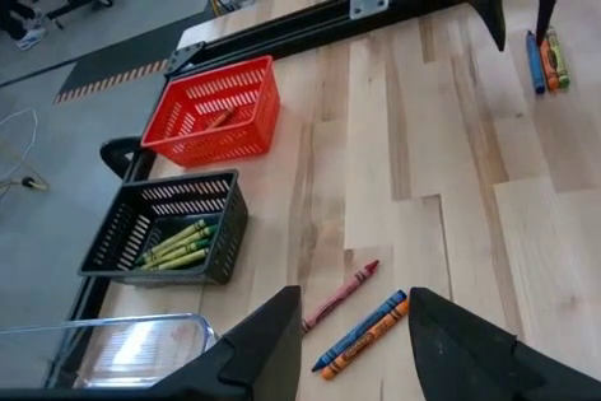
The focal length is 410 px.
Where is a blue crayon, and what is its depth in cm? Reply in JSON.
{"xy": [399, 297], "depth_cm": 31.8}
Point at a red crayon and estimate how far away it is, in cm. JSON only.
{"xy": [350, 285], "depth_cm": 34.0}
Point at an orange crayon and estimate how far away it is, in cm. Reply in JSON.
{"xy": [339, 363], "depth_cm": 30.8}
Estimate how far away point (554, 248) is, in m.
0.302
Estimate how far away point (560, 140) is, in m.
0.348
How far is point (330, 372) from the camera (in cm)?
30.7
